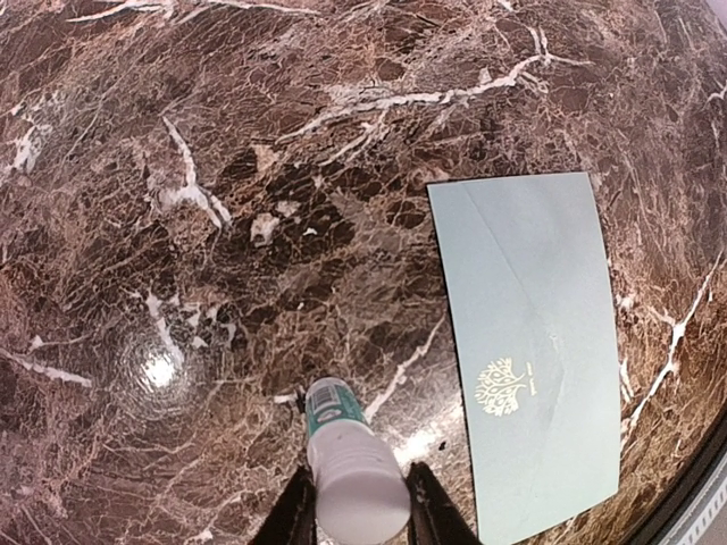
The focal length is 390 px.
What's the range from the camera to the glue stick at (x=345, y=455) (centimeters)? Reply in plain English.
The distance from the camera to the glue stick at (x=345, y=455) is 9.1 cm.
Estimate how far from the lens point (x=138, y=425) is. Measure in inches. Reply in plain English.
From the lens, point (x=138, y=425) is about 6.6 in away.
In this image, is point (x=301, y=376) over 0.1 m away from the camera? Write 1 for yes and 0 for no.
1
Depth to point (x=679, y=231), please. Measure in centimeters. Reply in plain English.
From where the picture was taken, point (x=679, y=231) is about 22.1 cm away.
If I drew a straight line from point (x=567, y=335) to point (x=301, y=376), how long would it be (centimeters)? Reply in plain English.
The actual distance between point (x=567, y=335) and point (x=301, y=376) is close to 14.9 cm.
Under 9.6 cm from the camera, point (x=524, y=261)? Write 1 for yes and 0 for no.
0
